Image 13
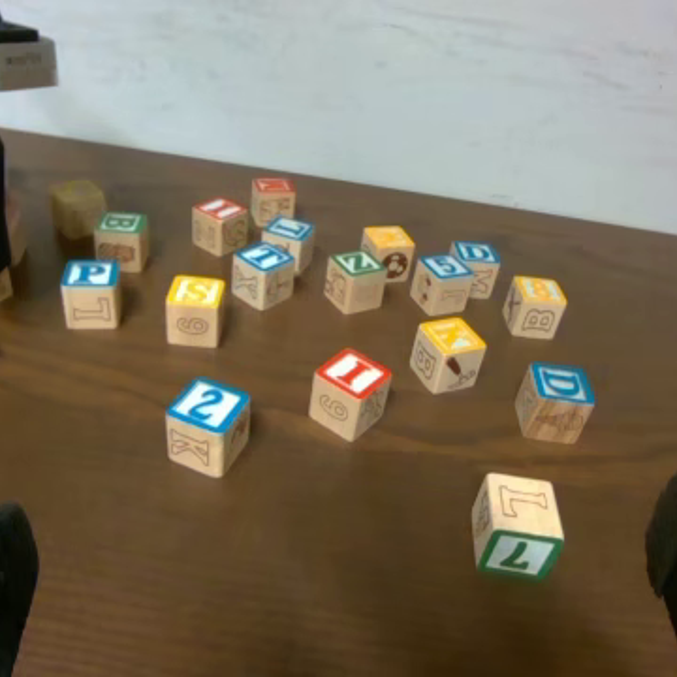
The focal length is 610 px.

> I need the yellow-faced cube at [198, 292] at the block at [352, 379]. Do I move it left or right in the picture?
Right
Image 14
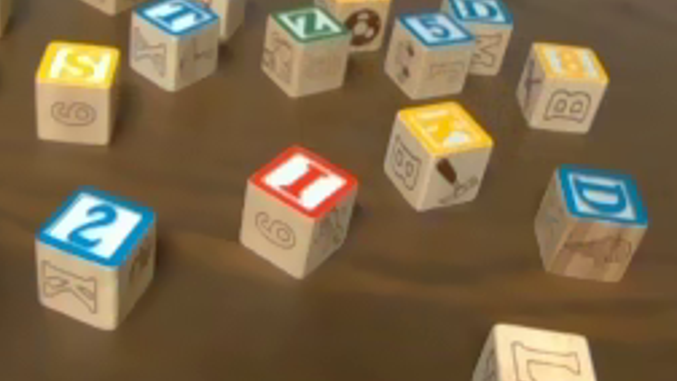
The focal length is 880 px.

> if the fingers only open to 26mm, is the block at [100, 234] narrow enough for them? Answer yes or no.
No
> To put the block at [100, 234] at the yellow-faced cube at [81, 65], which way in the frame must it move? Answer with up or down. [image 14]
Up
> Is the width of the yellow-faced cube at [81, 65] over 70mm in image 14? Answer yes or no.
No
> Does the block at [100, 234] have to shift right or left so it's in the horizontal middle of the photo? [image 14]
Right
